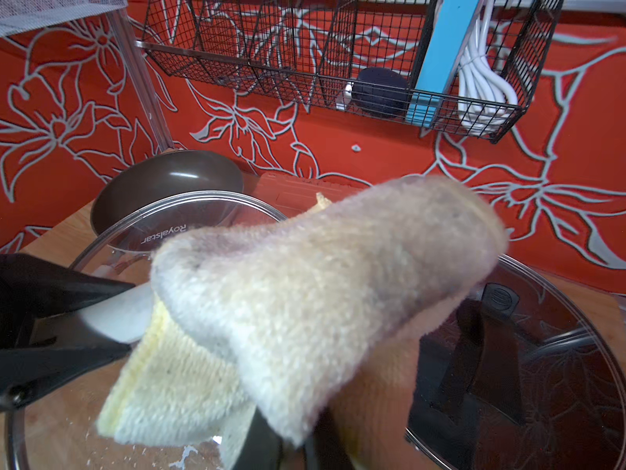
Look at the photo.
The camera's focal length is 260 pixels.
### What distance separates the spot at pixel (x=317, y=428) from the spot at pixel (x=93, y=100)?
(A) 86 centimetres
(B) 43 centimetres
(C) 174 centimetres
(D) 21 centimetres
(A)

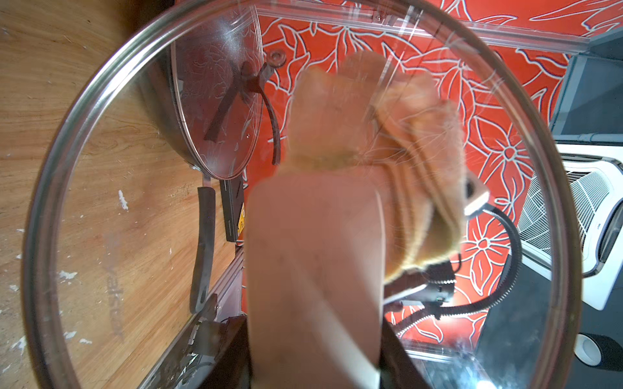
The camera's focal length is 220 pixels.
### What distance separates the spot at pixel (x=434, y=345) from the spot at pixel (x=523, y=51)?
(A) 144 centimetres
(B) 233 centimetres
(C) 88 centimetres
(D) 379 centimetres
(C)

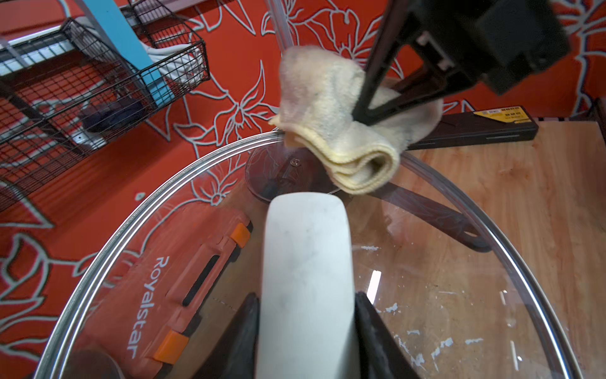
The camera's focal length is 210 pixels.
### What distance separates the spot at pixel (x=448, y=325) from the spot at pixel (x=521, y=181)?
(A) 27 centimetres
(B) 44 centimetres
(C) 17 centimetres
(A)

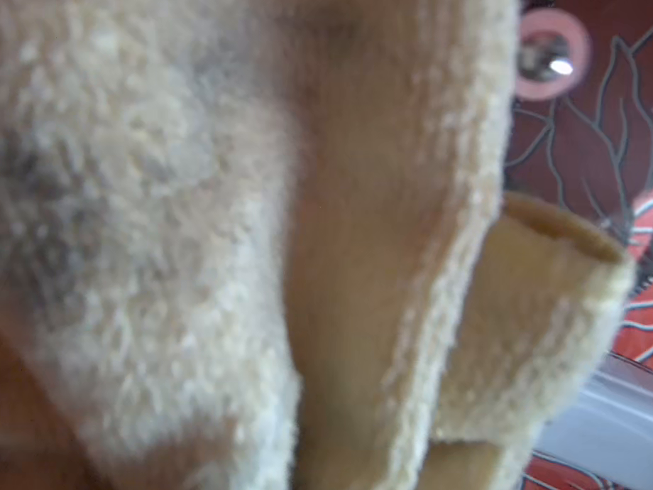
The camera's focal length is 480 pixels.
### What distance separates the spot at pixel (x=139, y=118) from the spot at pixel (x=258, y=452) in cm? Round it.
4 centimetres.

